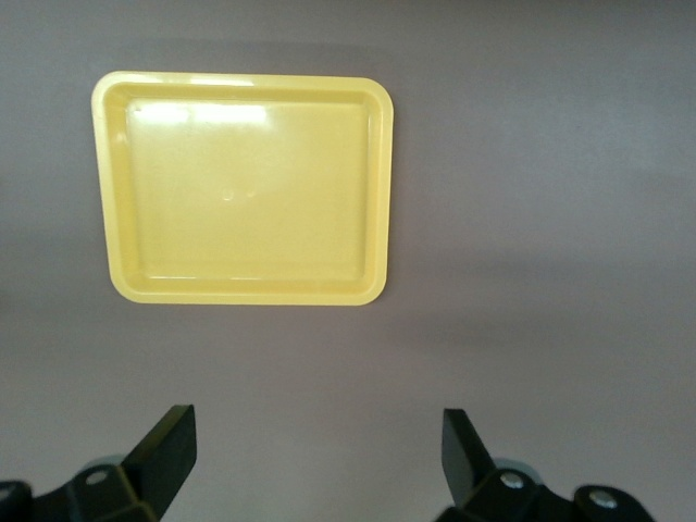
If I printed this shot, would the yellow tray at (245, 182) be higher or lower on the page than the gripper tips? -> higher
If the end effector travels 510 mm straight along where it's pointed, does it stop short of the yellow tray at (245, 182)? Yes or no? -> no
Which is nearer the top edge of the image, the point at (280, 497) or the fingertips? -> the fingertips
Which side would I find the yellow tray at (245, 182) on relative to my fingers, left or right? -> left
